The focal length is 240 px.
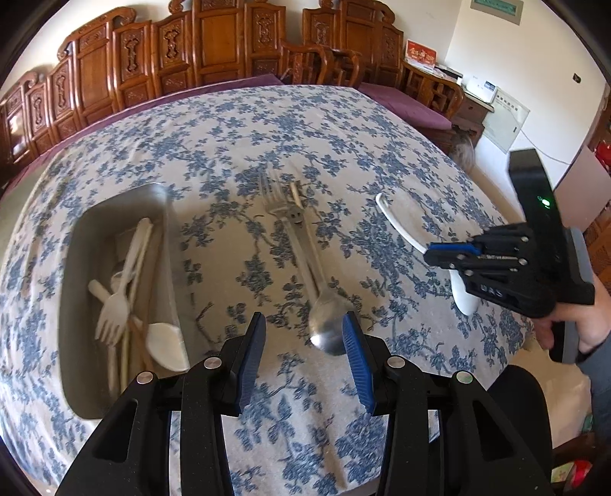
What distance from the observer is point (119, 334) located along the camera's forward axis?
0.146 m

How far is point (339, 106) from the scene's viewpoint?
48.3 centimetres

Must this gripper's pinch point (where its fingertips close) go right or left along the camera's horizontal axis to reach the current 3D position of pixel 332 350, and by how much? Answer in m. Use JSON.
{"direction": "right", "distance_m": 0.022}

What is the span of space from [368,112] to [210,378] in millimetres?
613

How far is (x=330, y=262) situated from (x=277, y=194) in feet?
0.352

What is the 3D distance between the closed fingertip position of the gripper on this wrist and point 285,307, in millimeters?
70

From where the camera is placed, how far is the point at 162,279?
195 millimetres

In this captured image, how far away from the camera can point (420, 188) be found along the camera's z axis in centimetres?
32.2

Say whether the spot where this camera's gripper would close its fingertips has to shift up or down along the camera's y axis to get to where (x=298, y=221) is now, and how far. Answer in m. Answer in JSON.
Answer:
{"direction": "up", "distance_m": 0.075}

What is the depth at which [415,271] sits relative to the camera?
0.234 metres

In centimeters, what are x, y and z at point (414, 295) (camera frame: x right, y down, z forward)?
(11.1, 3.6, 21.8)

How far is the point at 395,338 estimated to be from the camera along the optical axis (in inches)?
7.54

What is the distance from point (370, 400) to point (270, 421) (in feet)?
0.386

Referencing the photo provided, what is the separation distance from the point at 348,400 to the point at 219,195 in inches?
10.08

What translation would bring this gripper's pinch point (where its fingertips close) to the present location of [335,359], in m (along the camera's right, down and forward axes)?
(0.024, 0.046, 0.046)

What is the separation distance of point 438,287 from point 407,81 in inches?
61.46

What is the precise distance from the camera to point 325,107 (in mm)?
466

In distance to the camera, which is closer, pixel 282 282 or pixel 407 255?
pixel 282 282

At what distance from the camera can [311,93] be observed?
20.76 inches

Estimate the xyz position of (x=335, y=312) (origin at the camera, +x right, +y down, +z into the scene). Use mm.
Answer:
(24, 44, 189)

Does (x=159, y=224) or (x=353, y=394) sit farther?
(x=159, y=224)

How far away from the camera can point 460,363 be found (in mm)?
180

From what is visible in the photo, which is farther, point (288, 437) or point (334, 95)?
point (334, 95)

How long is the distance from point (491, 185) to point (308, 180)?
1775 millimetres

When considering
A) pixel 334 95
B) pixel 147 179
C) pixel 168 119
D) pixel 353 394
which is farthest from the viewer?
pixel 334 95

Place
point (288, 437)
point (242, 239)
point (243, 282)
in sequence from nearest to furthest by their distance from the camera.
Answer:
point (288, 437) → point (243, 282) → point (242, 239)

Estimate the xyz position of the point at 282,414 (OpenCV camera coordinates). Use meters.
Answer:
(-0.017, 0.117, 0.148)
